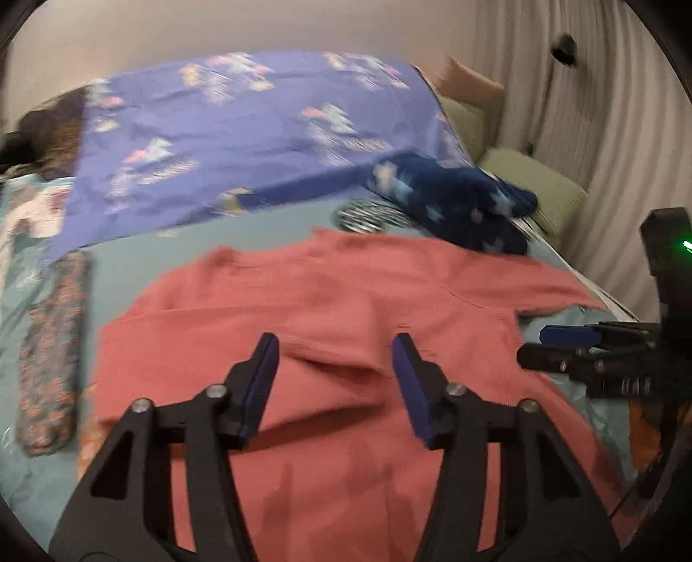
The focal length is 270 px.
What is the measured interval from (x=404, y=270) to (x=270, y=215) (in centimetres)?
23.2

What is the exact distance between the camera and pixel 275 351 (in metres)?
0.111

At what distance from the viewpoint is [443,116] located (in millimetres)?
988

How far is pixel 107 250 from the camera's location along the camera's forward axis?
0.342 m

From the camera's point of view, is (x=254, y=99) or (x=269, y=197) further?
(x=254, y=99)

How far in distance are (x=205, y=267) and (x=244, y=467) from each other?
208mm

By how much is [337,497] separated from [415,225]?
0.388m

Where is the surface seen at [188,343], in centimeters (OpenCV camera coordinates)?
(-12.9, 6.3, 20.4)

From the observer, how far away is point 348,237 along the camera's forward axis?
33.3 cm

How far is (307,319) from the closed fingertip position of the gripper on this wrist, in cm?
10.8

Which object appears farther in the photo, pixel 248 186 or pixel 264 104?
pixel 264 104

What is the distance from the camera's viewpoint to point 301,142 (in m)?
0.698

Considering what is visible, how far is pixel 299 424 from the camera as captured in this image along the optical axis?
0.163m

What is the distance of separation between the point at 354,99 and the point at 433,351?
96.8 centimetres

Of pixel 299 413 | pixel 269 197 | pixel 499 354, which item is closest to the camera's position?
pixel 299 413

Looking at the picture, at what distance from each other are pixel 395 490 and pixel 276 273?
0.779 ft

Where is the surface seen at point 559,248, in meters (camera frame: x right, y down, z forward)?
(1.076, -0.116, 0.929)

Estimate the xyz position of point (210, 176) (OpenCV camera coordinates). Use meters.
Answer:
(-0.303, -0.236, 0.574)

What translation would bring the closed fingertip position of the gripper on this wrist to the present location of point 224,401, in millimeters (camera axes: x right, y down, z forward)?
(-35, 6, -58)

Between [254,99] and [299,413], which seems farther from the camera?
[254,99]

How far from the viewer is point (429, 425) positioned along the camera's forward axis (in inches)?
2.65

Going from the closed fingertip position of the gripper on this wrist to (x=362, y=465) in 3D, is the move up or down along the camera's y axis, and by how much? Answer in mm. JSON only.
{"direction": "down", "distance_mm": 93}

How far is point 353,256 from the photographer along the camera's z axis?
1.046 ft

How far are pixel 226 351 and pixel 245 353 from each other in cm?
1.7

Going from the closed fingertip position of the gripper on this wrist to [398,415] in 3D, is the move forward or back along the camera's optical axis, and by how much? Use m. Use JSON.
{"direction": "forward", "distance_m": 0.042}

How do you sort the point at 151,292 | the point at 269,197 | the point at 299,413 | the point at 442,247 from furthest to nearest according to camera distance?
1. the point at 269,197
2. the point at 442,247
3. the point at 151,292
4. the point at 299,413

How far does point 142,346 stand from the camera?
0.196m
